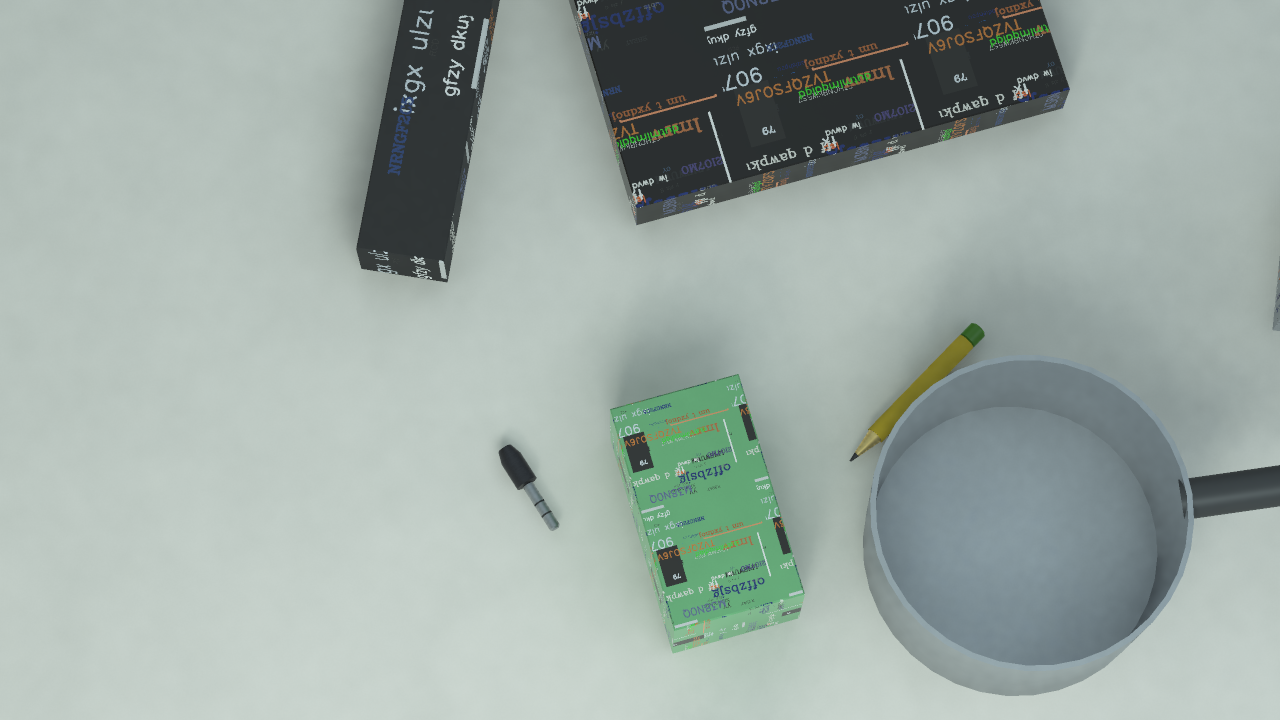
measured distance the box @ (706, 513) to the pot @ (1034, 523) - 0.2 m
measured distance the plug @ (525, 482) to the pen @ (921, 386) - 0.2 m
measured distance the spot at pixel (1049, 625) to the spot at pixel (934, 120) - 0.3 m
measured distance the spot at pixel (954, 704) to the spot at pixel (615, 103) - 0.4 m
